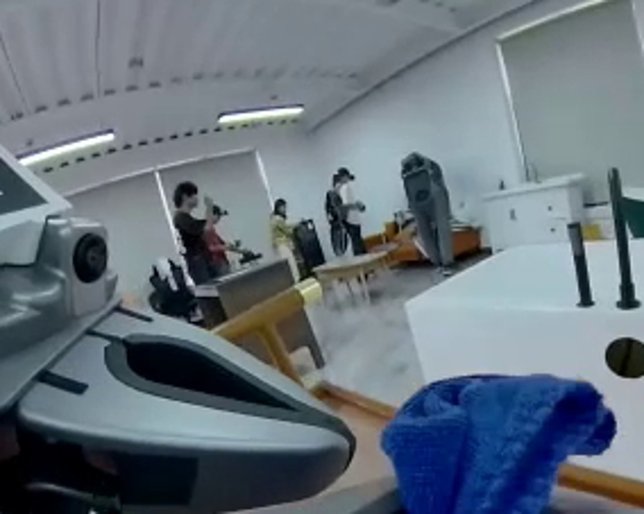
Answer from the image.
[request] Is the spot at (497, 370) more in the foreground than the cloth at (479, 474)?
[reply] No
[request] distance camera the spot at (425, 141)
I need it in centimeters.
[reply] Approx. 435.2 centimeters
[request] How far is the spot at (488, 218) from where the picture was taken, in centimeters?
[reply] Approx. 346.3 centimeters
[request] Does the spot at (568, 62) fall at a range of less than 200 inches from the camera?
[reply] Yes
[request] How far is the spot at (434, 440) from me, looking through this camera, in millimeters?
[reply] Approx. 74 millimeters
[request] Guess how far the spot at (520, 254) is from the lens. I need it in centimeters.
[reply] Approx. 123.9 centimeters
